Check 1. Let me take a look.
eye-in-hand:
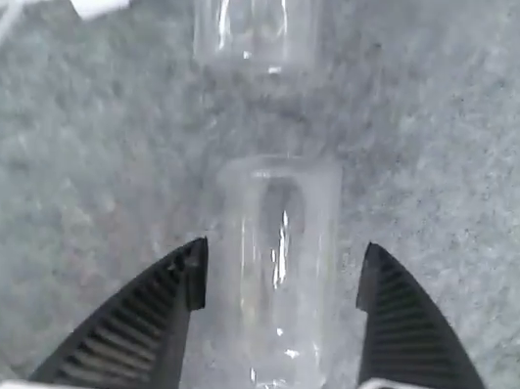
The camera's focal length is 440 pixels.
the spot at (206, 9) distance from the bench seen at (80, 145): 6.9cm.
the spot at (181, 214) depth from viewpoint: 17.6cm.
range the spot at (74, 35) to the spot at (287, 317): 14.1cm.
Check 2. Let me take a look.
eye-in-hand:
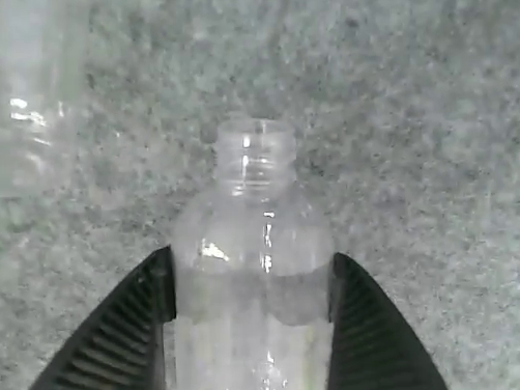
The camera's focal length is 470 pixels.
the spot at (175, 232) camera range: 13.1cm.
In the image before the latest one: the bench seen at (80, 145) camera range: 16.2cm.
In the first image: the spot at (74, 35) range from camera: 15.5cm.
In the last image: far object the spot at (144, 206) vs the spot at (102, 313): The spot at (144, 206).
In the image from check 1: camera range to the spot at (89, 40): 15.6cm.
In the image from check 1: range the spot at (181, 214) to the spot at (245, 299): 4.7cm.
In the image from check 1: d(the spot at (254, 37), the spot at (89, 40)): 6.0cm.
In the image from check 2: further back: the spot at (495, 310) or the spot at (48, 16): The spot at (495, 310).
